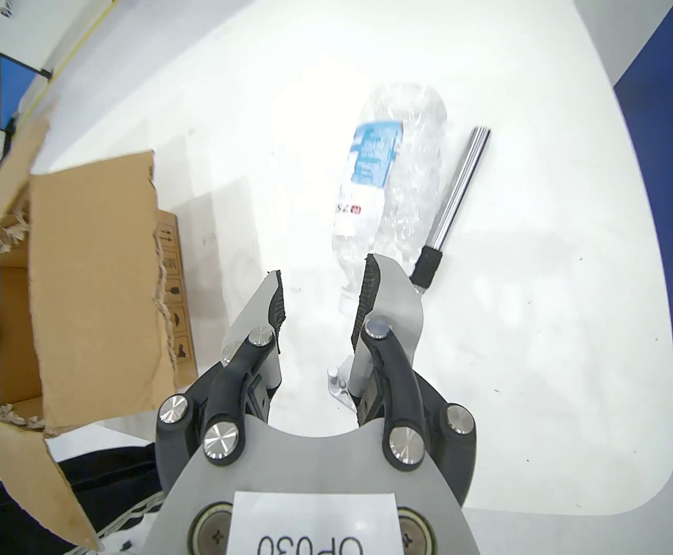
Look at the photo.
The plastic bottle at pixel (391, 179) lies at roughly one hundred eighty-nine millimetres from the camera.
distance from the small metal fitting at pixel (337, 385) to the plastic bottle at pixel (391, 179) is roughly one hundred ninety-five millimetres
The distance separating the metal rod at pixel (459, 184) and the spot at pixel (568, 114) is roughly ninety-nine millimetres.
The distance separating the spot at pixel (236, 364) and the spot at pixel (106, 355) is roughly two hundred nine millimetres.
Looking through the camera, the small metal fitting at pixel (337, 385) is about two hundred forty-eight millimetres away.
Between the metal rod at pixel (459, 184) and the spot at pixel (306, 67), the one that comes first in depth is the metal rod at pixel (459, 184).
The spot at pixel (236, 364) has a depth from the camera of seventy-nine millimetres.
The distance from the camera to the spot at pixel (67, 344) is two hundred twelve millimetres.
